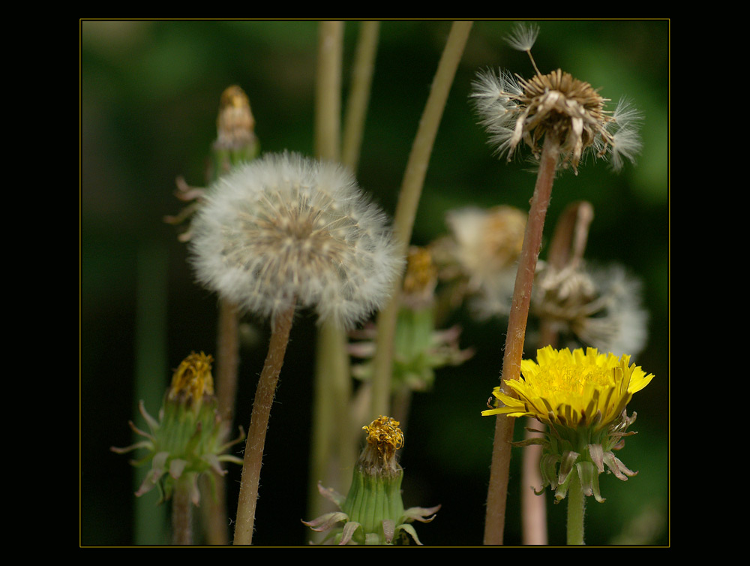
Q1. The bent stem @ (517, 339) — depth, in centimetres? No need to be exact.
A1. Looks like 20 cm.

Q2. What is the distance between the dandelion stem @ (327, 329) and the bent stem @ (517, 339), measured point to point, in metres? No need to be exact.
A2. About 0.09 m apart.

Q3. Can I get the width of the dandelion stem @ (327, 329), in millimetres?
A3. That'd be about 5 mm.

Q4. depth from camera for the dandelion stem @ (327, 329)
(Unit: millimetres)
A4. That's 277 mm.

